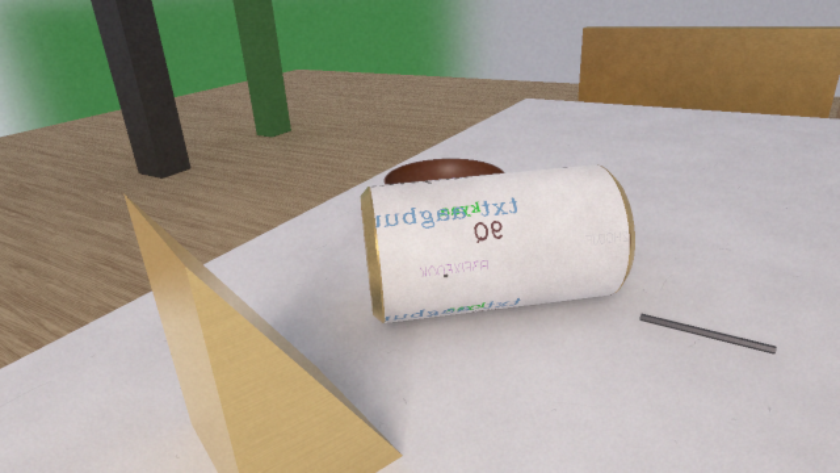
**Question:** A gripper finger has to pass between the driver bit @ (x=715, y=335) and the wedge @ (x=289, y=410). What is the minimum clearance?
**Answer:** About 135 millimetres.

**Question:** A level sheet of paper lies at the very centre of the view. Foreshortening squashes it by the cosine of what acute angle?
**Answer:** About 65 degrees.

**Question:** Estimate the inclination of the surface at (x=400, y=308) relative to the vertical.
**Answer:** About 24 degrees.

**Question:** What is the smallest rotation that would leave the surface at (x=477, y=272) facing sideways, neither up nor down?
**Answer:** About 4 degrees.

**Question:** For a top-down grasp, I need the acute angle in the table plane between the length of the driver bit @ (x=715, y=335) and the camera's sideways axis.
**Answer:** About 32 degrees.

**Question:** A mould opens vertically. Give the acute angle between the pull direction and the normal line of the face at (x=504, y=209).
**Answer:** About 39 degrees.

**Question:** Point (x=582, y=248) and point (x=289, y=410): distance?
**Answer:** About 147 millimetres.

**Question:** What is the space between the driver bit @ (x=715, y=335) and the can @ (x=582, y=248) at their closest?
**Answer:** About 15 millimetres.

